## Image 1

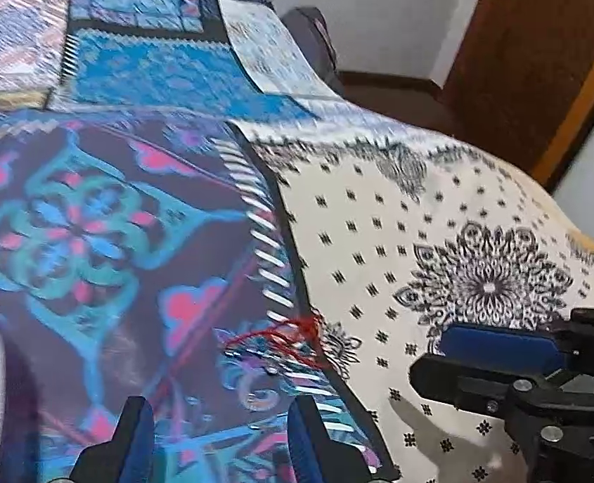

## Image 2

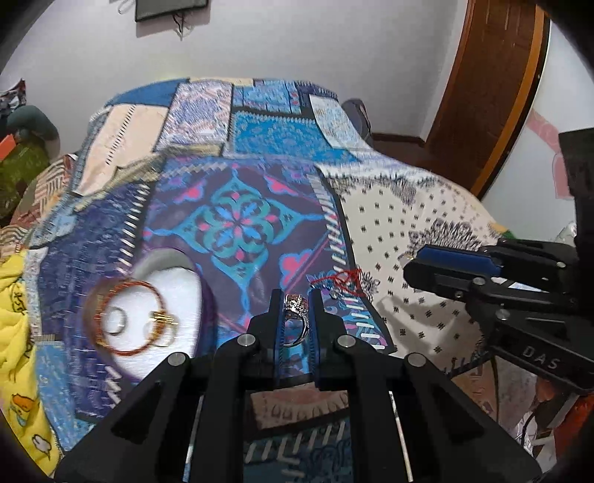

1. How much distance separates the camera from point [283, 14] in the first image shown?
59.2 inches
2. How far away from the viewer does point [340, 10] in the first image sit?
63.2 inches
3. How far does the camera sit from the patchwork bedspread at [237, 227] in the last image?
7.9 inches
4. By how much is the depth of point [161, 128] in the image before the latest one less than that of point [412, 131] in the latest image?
60.7 inches
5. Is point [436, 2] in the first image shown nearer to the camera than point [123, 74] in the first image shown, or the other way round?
point [123, 74] in the first image shown
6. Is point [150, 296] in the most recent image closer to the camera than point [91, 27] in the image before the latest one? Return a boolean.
true
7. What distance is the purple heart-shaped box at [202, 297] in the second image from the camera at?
5.3 inches
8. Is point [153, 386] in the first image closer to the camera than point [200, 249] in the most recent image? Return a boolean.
true
